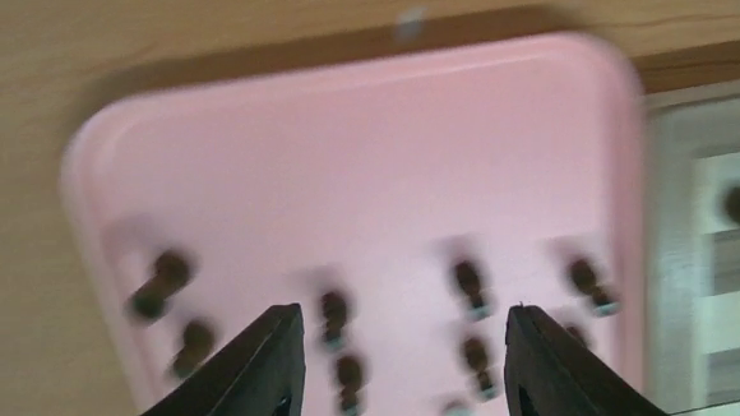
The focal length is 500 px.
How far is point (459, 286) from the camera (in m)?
0.213
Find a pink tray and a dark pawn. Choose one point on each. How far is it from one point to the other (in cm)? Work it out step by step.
Pink tray: at (301, 181), depth ~ 20.4 cm
Dark pawn: at (171, 271), depth ~ 20.3 cm
Offset in the image plane ~ 6.5 cm
Depth offset = 20.4 - 20.3 = 0.1 cm
Total distance = sqrt(offset in the image plane**2 + depth offset**2) = sqrt(6.5**2 + 0.1**2) = 6.5 cm
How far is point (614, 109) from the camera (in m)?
0.200
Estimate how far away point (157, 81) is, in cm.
19.0
